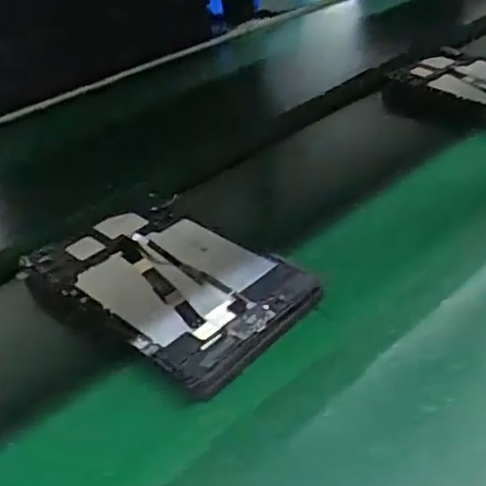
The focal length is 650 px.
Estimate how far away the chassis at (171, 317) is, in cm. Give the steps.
Edge pixels: (34, 250), (244, 369)
Real size ≈ 21.6 cm
Apparent size = sqrt((244 - 34)^2 + (369 - 250)^2) = 241 px
Depth = focal length * real size / apparent size = 650 * 21.6 / 241 = 58.3 cm
